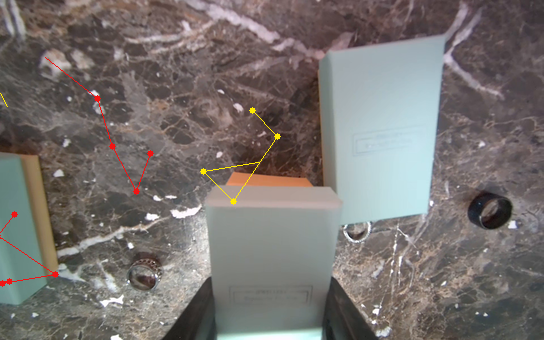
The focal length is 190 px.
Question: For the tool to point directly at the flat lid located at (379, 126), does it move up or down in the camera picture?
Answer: up

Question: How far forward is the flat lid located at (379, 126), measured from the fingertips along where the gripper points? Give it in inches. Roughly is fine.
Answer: 1 in

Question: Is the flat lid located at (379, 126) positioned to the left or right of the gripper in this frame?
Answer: right

